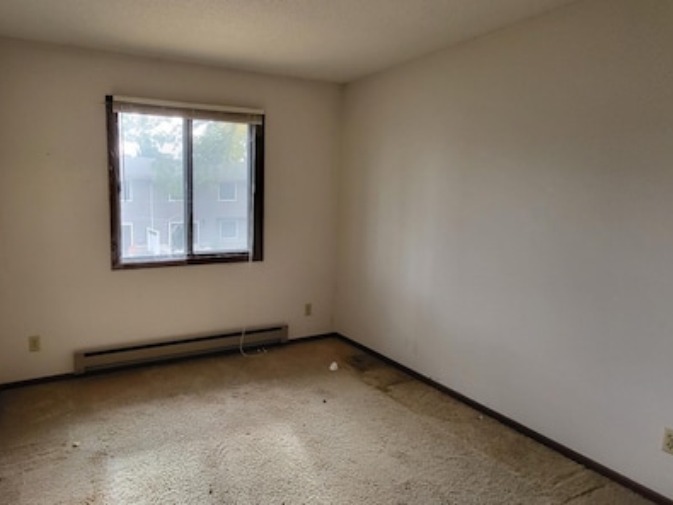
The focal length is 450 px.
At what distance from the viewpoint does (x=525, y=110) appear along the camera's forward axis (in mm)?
2550

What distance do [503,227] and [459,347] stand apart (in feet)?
2.62

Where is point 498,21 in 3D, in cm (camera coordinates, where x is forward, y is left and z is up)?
(252, -81, 120)

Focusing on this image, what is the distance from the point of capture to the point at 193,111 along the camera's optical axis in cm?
304

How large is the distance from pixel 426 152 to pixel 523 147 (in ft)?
2.16

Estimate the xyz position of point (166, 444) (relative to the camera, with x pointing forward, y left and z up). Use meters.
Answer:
(2.18, 0.88, -0.99)

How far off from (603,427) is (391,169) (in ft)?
6.36

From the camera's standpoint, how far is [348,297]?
12.8ft

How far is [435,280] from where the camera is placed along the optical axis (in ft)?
10.2

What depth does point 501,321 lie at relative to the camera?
9.01 feet

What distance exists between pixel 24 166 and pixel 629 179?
3.18 meters

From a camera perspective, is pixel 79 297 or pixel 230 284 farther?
pixel 230 284

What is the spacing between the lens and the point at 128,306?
9.81 ft

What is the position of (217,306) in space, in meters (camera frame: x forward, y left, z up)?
(3.39, 0.94, -0.42)

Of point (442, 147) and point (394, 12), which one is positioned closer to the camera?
point (394, 12)

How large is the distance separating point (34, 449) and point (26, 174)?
1.61 meters

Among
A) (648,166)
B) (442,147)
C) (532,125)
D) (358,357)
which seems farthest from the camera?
(358,357)

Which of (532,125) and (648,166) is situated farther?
(532,125)

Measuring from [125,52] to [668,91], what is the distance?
2834 millimetres

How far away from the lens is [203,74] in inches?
122

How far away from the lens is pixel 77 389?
8.70ft

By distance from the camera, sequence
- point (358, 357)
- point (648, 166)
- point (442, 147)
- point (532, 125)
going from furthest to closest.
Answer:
point (358, 357)
point (442, 147)
point (532, 125)
point (648, 166)

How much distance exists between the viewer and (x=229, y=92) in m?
3.21
